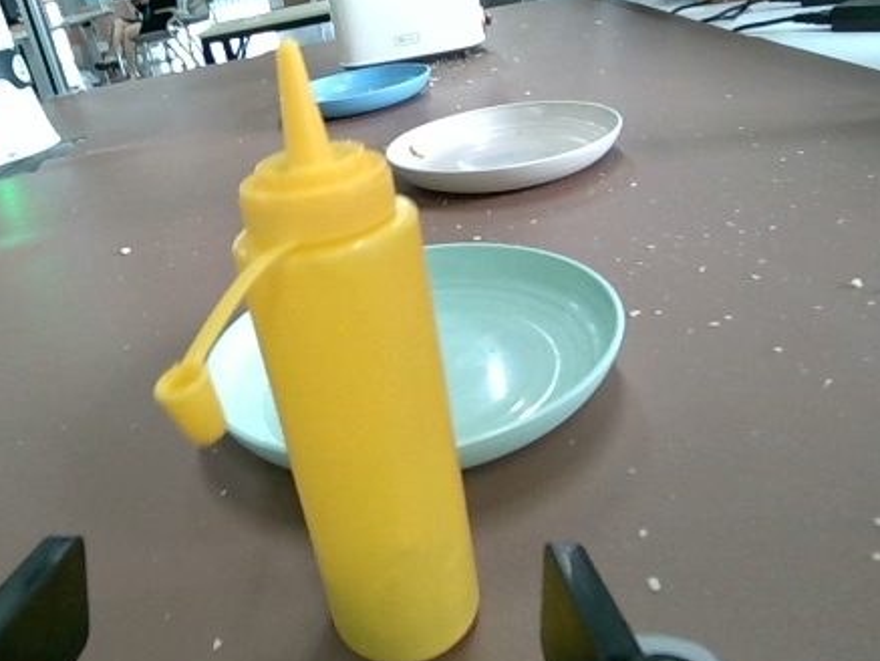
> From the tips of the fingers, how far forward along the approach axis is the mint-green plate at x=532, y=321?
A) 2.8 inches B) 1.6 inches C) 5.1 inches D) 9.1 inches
D
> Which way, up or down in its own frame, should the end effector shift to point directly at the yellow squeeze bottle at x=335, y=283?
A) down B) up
B
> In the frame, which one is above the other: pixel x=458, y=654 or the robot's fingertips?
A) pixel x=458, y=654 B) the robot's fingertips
B
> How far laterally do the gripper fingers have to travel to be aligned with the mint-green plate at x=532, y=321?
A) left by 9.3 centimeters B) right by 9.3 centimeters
B
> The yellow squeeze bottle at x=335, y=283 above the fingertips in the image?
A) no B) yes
B
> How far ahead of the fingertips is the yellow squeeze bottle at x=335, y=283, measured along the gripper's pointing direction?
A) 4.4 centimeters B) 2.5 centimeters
B
